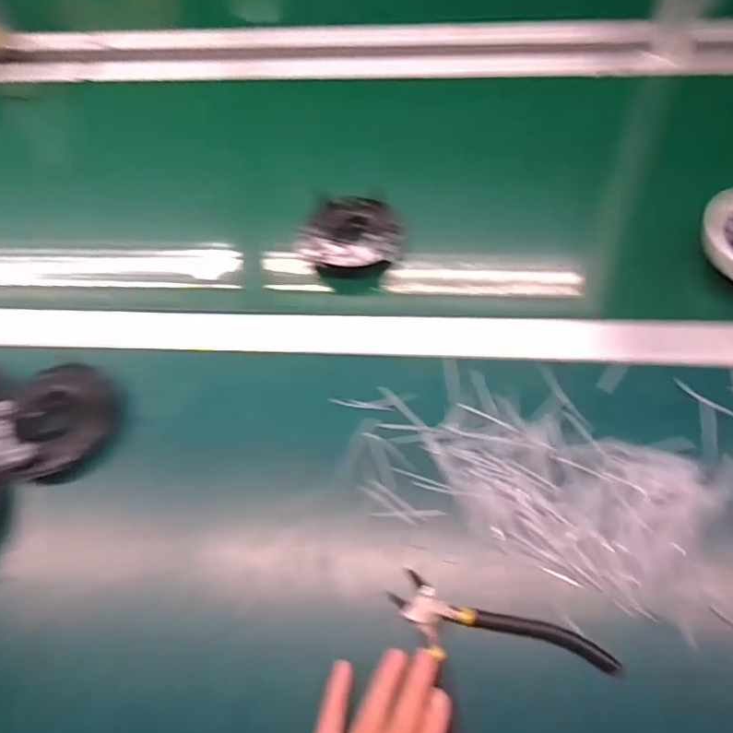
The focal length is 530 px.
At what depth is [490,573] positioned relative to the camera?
380 mm

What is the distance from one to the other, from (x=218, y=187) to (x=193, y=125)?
11.6 centimetres

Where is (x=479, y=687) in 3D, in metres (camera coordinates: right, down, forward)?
(0.103, 0.278, 0.457)

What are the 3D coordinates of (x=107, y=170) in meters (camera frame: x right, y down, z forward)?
(-0.436, -0.342, 0.964)

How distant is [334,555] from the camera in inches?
15.86

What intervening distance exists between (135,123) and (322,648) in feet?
2.981

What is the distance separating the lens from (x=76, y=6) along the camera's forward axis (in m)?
1.543

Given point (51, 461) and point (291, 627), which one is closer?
point (291, 627)

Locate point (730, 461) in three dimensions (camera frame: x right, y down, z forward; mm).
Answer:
(288, 75, 383)

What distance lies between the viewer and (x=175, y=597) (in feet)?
1.391

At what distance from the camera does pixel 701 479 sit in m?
0.378

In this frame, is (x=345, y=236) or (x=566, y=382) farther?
(x=345, y=236)

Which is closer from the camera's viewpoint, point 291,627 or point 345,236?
point 291,627

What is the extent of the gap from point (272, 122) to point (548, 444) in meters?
0.853

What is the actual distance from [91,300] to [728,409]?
33.75 inches

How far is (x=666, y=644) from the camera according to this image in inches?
13.27

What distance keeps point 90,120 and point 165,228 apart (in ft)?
0.690

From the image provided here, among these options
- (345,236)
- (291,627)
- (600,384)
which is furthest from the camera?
(345,236)

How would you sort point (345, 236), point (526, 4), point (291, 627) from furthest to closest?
point (526, 4) → point (345, 236) → point (291, 627)

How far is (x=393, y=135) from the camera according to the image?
3.258ft

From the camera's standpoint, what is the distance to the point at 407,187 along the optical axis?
40.23 inches

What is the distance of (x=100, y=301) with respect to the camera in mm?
852

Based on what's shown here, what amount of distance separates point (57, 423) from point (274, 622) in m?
0.254
